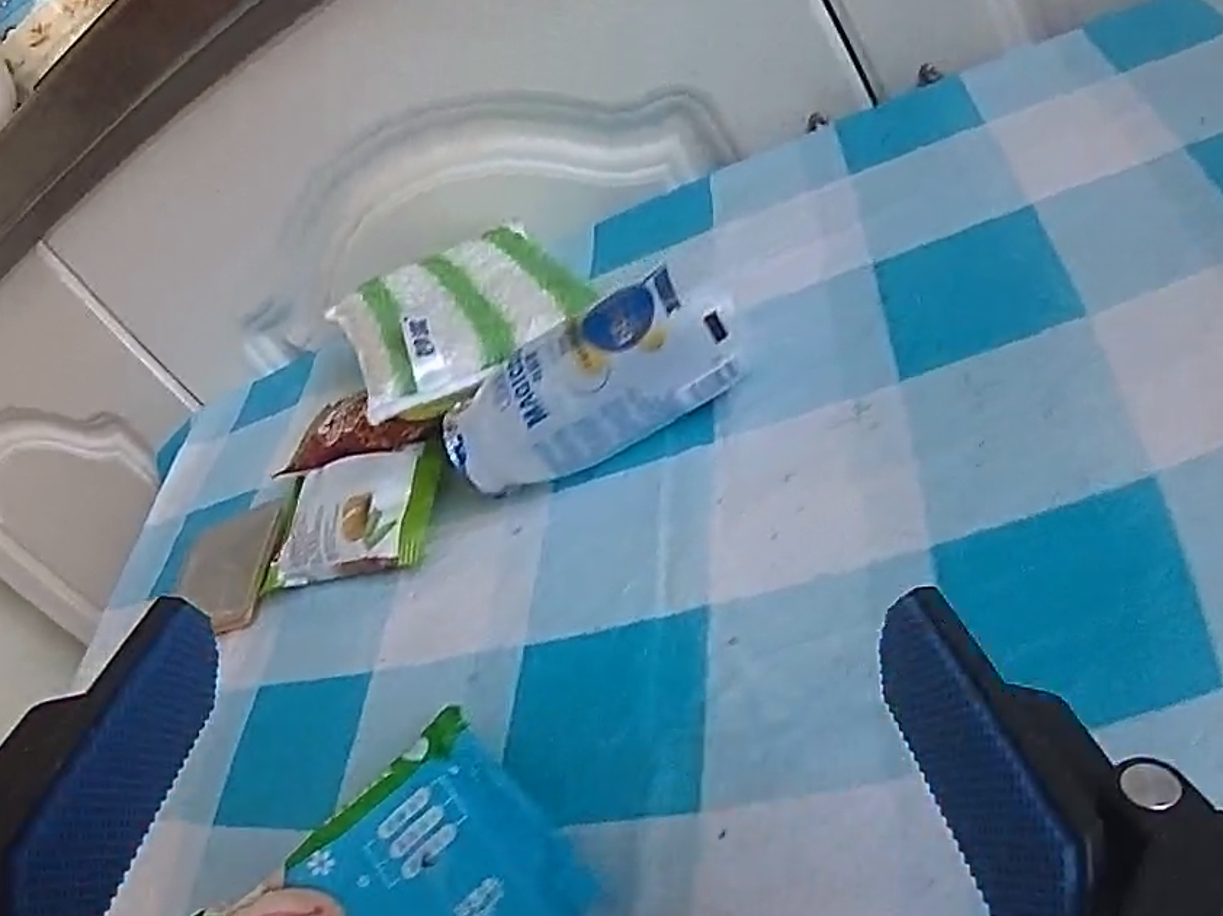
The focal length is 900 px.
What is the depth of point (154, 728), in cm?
9.0
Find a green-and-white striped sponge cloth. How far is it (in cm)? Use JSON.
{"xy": [424, 327], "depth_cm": 29.6}
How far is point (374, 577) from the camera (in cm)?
30.0
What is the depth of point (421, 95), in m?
0.37
